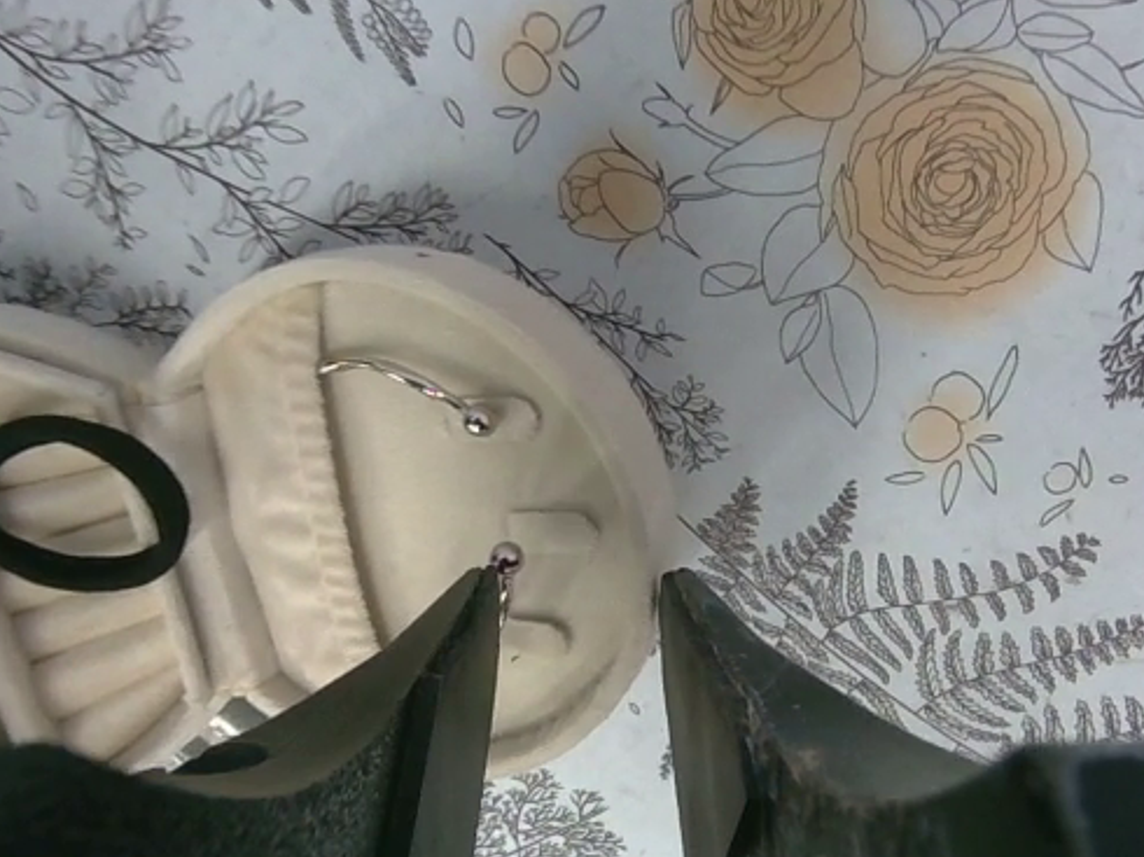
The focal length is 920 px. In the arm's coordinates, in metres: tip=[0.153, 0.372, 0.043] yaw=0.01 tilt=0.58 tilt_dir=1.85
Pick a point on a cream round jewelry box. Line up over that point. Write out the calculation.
Cream round jewelry box: at (346, 496)
Spot straight below the gripper: (592, 559)
Gap right in the image: about -0.048 m
Gap up in the image: about 0.007 m
Image right, in the arm's axes = (cos(yaw), sin(yaw)) = (cos(0.01), sin(0.01)) = (1.000, 0.010)
Image up, in the arm's axes = (-sin(yaw), cos(yaw)) = (-0.010, 1.000)
Move = gap right * image right + gap up * image up = -0.048 * (1.000, 0.010) + 0.007 * (-0.010, 1.000) = (-0.048, 0.007) m
Target = tip + move = (0.153, 0.372) + (-0.048, 0.007) = (0.105, 0.379) m
Distance to move = sqrt((-0.048)^2 + 0.007^2) = 0.049 m
Already lined up (within 0.02 m)? 0.049 >= 0.02, so no
